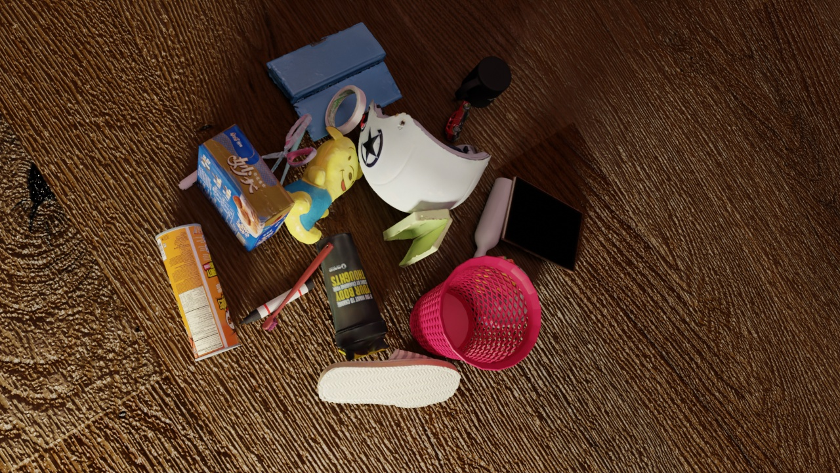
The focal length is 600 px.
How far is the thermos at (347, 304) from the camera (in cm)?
108.5
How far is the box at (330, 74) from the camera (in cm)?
118.4
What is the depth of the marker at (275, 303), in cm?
107.1
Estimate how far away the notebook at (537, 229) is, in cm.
126.9
